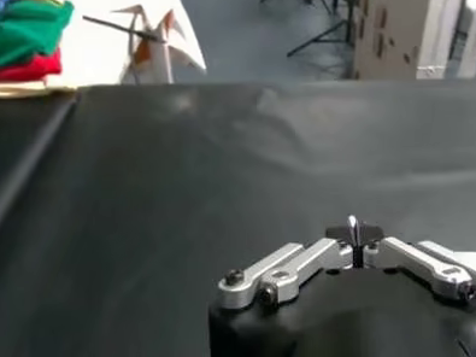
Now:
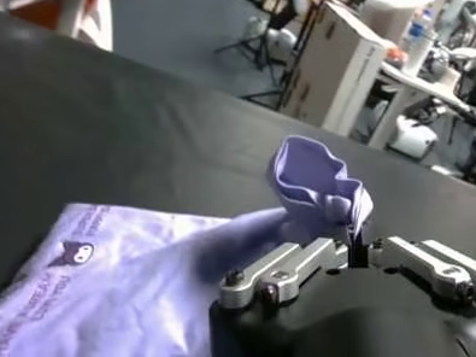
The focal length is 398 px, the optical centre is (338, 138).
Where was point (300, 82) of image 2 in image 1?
[372, 7]
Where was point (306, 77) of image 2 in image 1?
[378, 0]
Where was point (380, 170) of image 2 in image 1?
out of view
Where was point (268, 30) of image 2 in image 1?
out of view
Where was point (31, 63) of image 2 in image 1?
[216, 135]
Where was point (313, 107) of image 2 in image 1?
[402, 31]
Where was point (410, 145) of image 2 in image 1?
out of view
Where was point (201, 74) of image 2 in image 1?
[261, 30]
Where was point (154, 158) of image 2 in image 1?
[393, 200]
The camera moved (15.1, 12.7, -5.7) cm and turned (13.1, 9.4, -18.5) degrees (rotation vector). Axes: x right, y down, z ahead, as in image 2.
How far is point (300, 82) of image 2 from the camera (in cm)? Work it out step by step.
Match in image 1: (372, 7)
Lens distortion: small
Without the rotation = (372, 7) rotated by (-13.1, -9.4, 18.5) degrees = (331, 108)
Disparity in x = 331 - 300 = 31 px
Pixels from centre = 331 - 338 = -7 px
Depth = (focal length * move right - pixels from centre * move ahead) / disparity = (398 * 15.1 - (-7) * (-5.7)) / 31 = (6009.8 - 39.9) / 31 = 5969.9 / 31 = 192.6 cm
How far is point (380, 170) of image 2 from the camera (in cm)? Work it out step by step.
Match in image 1: out of view, so can't triangulate
Depth by eye: about 65.2 cm
